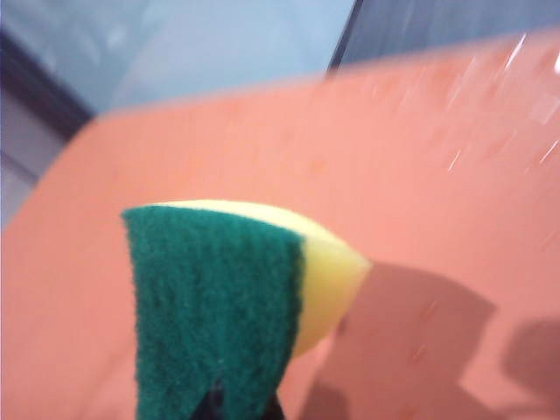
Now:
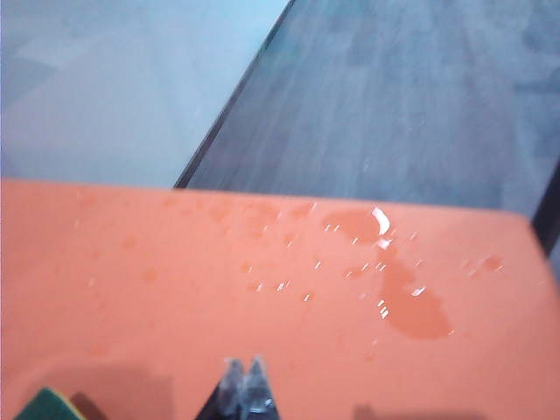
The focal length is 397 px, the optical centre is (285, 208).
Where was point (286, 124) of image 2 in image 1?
[425, 13]
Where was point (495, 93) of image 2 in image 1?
out of view
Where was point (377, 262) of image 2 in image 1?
out of view
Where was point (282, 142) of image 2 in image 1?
[423, 35]
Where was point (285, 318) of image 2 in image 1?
[512, 192]
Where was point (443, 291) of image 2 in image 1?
out of view
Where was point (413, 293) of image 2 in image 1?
out of view
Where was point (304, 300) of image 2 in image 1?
[536, 165]
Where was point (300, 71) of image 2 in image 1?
out of view
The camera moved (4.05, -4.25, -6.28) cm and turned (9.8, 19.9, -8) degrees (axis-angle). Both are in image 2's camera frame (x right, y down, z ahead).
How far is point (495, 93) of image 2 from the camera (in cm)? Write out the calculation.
Same point in image 1: out of view, so can't triangulate
Depth by eye ≈ 182.2 cm
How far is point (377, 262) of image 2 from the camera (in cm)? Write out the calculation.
Same point in image 1: out of view, so can't triangulate
Depth by eye ≈ 34.4 cm
